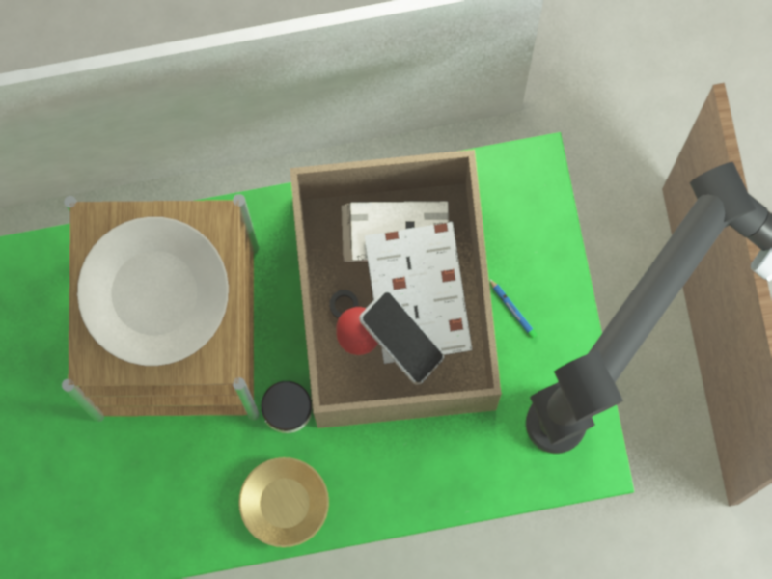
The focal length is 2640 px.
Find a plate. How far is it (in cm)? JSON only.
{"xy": [152, 290], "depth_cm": 402.6}
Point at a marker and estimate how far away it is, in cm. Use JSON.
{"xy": [513, 310], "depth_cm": 442.9}
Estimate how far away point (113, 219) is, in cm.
404.9
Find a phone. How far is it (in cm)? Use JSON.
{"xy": [401, 337], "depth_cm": 424.1}
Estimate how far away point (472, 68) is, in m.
4.856
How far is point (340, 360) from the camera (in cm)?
442.6
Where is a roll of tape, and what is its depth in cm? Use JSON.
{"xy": [339, 295], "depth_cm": 442.4}
